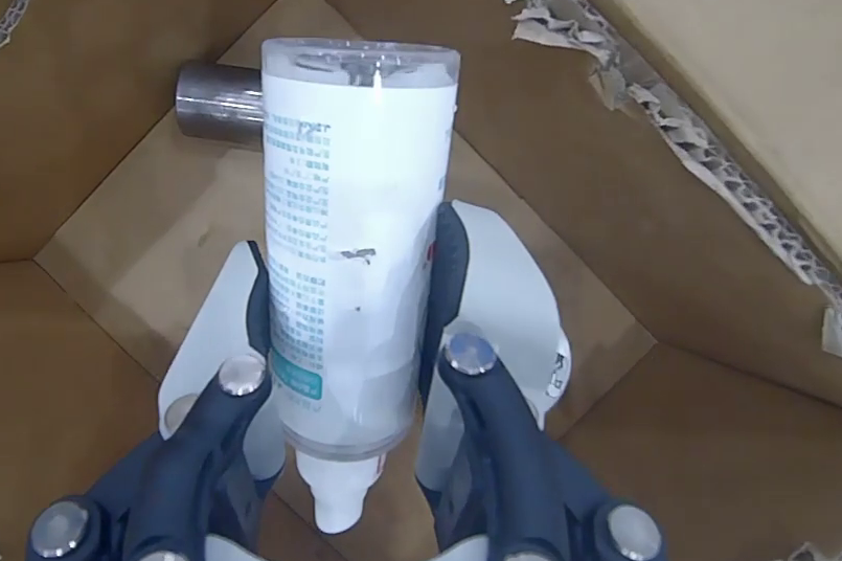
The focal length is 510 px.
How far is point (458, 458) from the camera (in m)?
0.083
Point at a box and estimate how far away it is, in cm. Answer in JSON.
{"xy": [734, 113], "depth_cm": 12.3}
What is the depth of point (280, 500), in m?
0.281
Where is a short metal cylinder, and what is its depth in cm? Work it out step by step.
Position in the image: (219, 102)
Endpoints: (215, 139), (224, 65)
Apparent size = √((224 − 215)² + (139 − 65)²) = 75 px
Actual size ≈ 3.7 cm
Distance from the camera = focal length × actual size / apparent size = 510 × 3.7 / 75 = 25.2 cm
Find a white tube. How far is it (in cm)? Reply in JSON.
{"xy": [358, 120], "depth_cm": 8.8}
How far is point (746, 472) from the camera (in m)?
0.182
